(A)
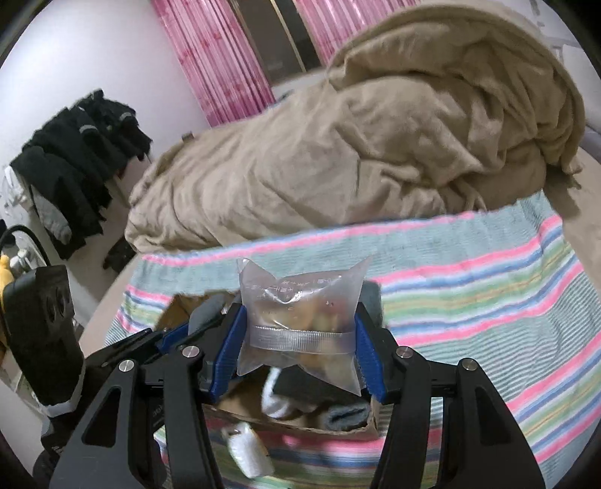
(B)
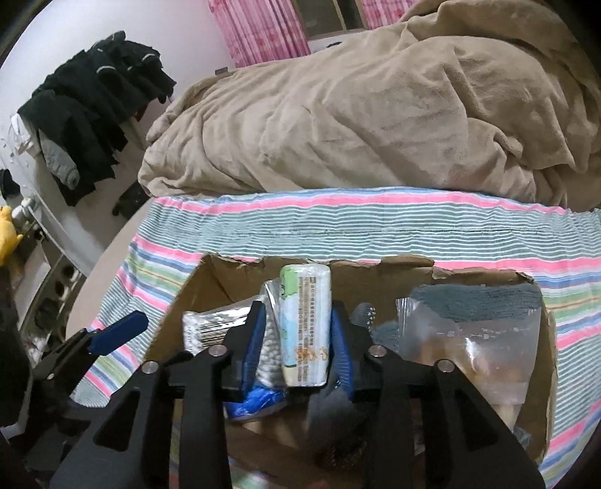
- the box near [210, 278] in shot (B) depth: 19.6 cm
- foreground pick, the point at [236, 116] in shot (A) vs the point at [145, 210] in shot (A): the point at [145, 210] in shot (A)
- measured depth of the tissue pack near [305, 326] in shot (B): 10.6 cm
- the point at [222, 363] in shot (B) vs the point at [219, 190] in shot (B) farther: the point at [219, 190] in shot (B)
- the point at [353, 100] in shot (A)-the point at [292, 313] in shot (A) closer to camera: the point at [292, 313] in shot (A)
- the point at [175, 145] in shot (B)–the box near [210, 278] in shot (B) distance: 41.2 cm
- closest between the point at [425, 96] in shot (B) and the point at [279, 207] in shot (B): the point at [425, 96] in shot (B)
